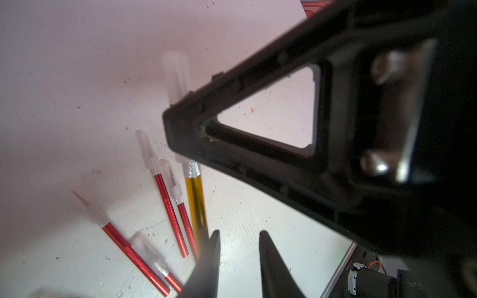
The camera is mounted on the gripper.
* **depth to the cap seen at (x=92, y=210):** 16.0 cm
* **the cap seen at (x=92, y=210) sideways correction:** left 14.2 cm
